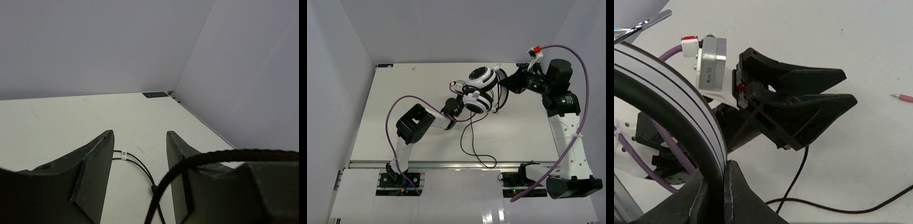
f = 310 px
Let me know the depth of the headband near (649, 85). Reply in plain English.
Roughly 10cm from the viewpoint.
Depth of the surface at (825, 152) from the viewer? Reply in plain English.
Depth: 53cm.
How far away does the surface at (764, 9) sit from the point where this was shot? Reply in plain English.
The camera is 74cm from the surface at (764, 9).
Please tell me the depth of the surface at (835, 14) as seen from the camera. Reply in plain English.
66cm.
